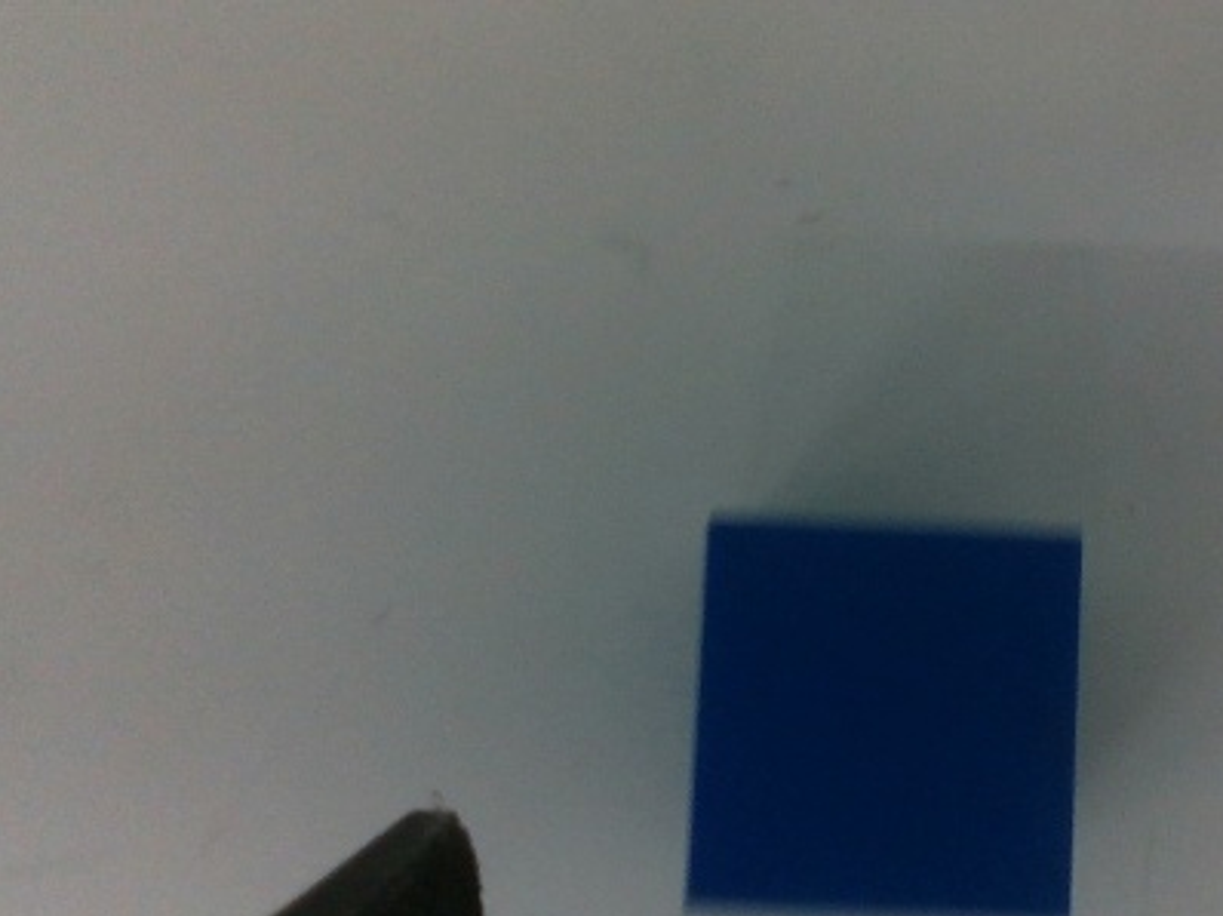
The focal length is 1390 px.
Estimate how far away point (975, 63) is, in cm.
23.7
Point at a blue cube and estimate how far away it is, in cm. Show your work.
Pixel: (886, 634)
Edge pixels: (877, 912), (895, 528)
Span in the image = √((895 − 877)² + (912 − 528)²) = 384 px
Physical span ≈ 4.8 cm
Depth = focal length × physical span ÷ span in the image = 1390 × 4.8 ÷ 384 = 17.4 cm
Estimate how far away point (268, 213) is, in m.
0.235
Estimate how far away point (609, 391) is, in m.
0.233
